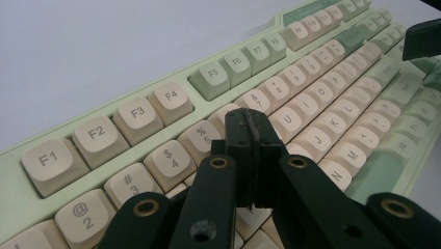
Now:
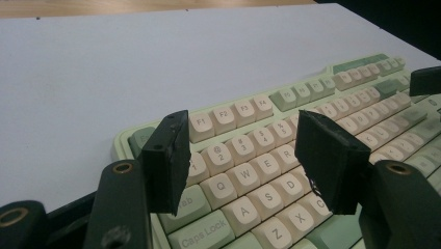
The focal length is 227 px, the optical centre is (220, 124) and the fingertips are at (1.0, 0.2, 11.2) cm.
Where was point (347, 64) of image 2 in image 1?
[302, 10]
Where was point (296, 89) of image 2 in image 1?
[228, 61]
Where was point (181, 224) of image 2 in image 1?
out of view
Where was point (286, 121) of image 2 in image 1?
[211, 121]
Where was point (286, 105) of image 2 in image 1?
[213, 90]
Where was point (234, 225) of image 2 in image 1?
out of view
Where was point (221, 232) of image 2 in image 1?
out of view
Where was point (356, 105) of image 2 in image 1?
[315, 71]
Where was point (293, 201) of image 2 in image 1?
out of view
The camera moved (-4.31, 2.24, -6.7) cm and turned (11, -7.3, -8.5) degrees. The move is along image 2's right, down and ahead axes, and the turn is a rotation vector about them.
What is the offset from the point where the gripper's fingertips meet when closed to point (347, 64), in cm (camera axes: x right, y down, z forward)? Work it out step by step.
Same point in image 1: (302, 10)
Lens distortion: small
With the camera's turn undone = (302, 10) rotated by (-11, 7.3, 8.5) degrees = (342, 70)
Parallax in y = 70 − 64 = 6 px, too small to triangulate
Depth by eye ≈ 27.0 cm
Right of the camera ≈ 15.3 cm
Down from the camera ≈ -7.2 cm
Offset = (right, down, depth) − fingertips = (15.3, -7.2, 27.0) − (1.0, 0.2, 11.2) = (14.3, -7.4, 15.8) cm
Would the fingertips close on that exact spot? no
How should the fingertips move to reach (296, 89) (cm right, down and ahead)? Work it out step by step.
Same point in image 1: (228, 61)
Lens distortion: small
With the camera's turn undone = (228, 61) rotated by (-11, 7.3, 8.5) degrees = (262, 109)
Parallax in x = 262 − 296 = -34 px
Pixels from centre = 262 − 220 = 42 px
Depth = (focal length × move right − pixels from centre × move ahead) ÷ parallax = (227 × (-4.31) − 42 × (-6.7)) ÷ (-34) = (-978.37 − (-281.4)) ÷ (-34) = -696.97 ÷ (-34) = 20.5 cm
Right of the camera = (x − centre x) × depth ÷ focal length = (296 − 220) × 20.5 ÷ 227 = 6.9 cm
Down from the camera = (y − centre y) × depth ÷ focal length = (89 − 124) × 20.5 ÷ 227 = -3.2 cm
Offset = (right, down, depth) − fingertips = (6.9, -3.2, 20.5) − (1.0, 0.2, 11.2) = (5.9, -3.4, 9.3) cm
Would the fingertips close on that exact spot? no
